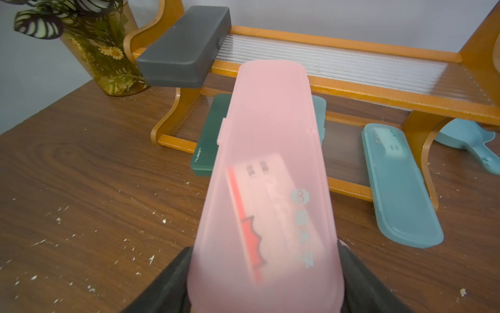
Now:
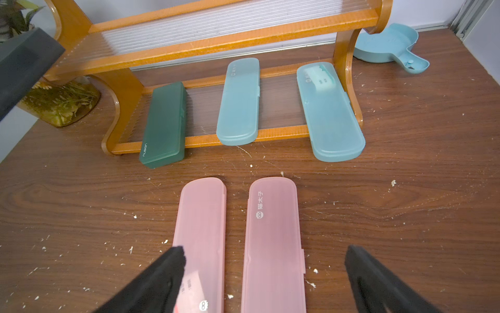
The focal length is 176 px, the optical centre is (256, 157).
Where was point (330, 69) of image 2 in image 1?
[401, 137]
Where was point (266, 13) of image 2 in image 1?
[371, 69]
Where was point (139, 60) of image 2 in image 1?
[234, 72]
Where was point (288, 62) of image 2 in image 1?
[353, 113]
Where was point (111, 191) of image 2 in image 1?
[144, 182]
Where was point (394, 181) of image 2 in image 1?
[463, 291]
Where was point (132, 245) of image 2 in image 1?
[153, 254]
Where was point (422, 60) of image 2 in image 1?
[499, 161]
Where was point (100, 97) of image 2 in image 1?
hidden
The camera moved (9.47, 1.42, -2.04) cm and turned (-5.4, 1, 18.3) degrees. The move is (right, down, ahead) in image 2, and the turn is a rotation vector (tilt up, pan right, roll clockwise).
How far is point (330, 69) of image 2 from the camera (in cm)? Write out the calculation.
Match in image 1: (401, 137)
Lens distortion: small, but non-square pixels can throw off triangulation
Estimated depth ≈ 35.4 cm
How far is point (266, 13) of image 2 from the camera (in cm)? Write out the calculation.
Match in image 1: (371, 69)
Lens distortion: small, but non-square pixels can throw off triangulation
Estimated depth ≈ 25.6 cm
